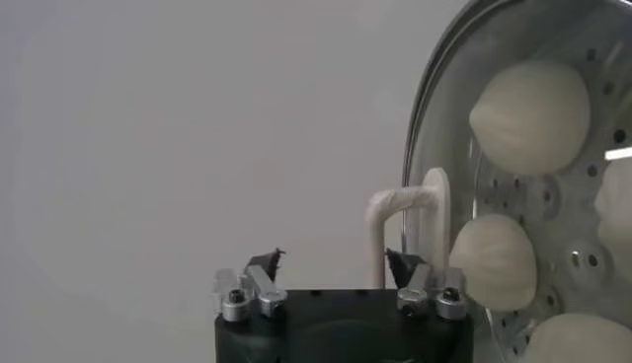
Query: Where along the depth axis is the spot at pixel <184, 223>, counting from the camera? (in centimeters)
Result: About 47.3cm from the camera.
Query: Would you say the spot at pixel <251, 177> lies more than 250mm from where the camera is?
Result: Yes
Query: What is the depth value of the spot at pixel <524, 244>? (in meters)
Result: Roughly 0.227m from the viewpoint.
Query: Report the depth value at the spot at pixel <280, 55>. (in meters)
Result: Estimated at 0.495m.
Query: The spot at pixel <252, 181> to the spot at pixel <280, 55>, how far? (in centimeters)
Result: Around 19.8cm, point to point.
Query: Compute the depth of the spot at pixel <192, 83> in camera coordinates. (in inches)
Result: 18.8in, roughly.
